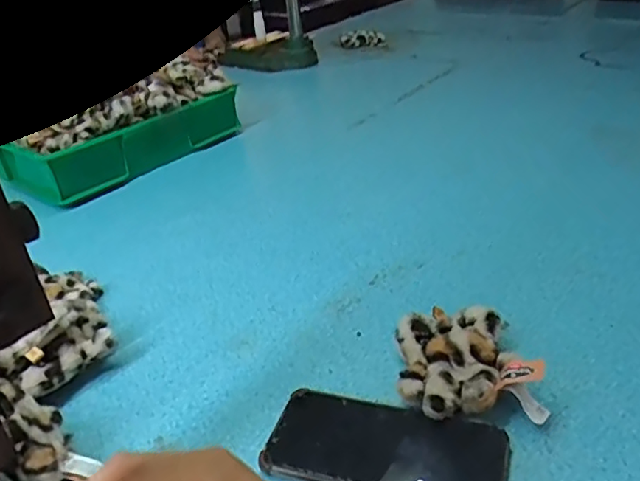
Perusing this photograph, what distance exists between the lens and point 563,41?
4.269 ft

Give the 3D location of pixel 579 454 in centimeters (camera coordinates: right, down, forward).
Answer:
(18.2, 15.0, 40.9)

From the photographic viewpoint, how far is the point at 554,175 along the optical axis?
87.4 centimetres

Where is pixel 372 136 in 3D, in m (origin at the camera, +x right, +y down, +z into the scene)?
(0.088, -0.173, 0.973)

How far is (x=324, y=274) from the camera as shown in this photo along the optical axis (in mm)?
629

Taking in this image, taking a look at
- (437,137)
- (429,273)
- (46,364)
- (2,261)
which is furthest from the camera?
(437,137)

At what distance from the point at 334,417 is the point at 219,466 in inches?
7.64

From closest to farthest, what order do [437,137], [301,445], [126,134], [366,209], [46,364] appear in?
[301,445] → [46,364] → [366,209] → [126,134] → [437,137]

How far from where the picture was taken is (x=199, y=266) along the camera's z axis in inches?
26.30

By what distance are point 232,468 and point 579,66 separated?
46.81 inches

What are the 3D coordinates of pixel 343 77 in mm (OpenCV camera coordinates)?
(53, -373, 1333)

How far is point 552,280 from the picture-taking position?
58.3cm

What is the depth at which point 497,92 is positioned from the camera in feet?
3.866

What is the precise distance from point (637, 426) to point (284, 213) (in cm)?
46.6

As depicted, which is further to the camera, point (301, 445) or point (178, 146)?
point (178, 146)

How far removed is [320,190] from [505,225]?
254 millimetres

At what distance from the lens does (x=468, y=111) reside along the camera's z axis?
1.087 metres

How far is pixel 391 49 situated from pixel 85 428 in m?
1.240

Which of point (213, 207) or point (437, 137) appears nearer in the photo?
point (213, 207)

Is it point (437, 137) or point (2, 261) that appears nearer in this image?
point (2, 261)

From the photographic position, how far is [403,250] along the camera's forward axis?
65.5 centimetres

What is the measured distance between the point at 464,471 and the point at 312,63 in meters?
1.182

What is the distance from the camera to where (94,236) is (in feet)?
2.481
